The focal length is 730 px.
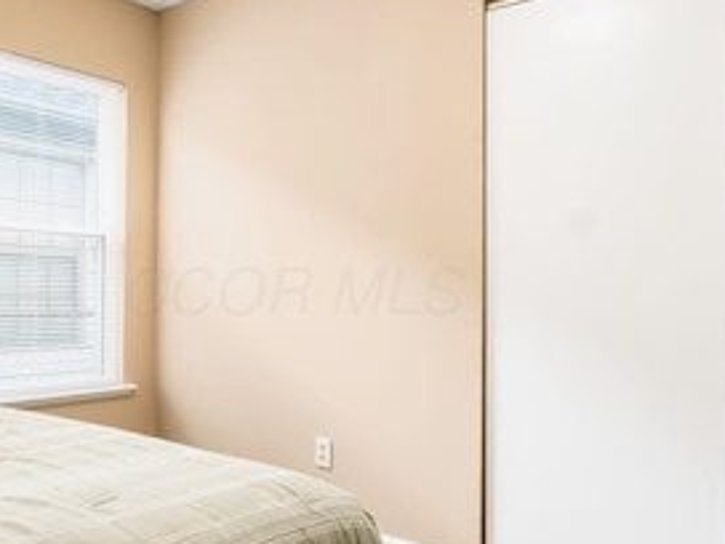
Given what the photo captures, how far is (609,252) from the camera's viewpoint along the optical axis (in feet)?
7.91

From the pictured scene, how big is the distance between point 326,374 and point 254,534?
6.12 feet

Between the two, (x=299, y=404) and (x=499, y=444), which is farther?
(x=299, y=404)

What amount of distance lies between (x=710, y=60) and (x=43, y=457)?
6.92 ft

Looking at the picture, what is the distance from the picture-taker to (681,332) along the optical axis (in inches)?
89.9

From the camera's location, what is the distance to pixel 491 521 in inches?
103

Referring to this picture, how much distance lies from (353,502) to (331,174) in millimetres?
1834

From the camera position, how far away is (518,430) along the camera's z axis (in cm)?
258

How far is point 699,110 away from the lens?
89.1 inches

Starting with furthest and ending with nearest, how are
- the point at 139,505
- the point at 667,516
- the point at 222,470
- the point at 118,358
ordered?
the point at 118,358, the point at 667,516, the point at 222,470, the point at 139,505

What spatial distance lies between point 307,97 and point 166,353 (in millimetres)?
1465

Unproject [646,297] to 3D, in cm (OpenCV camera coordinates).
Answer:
(86, 8, 234)

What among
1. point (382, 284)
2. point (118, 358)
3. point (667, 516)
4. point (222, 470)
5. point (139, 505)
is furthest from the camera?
point (118, 358)

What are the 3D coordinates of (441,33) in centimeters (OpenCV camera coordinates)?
(28, -88, 277)

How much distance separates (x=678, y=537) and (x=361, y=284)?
1.39 m

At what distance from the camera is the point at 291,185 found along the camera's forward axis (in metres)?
3.15

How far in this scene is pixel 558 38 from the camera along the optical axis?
2.53m

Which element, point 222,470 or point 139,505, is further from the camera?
point 222,470

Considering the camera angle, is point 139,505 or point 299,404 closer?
point 139,505

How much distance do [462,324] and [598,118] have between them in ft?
2.71

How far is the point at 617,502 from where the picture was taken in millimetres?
2376

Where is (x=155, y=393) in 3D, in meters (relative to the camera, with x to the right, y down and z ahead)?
(-1.08, 0.63, 3.65)

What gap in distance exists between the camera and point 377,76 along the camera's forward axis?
2.93m
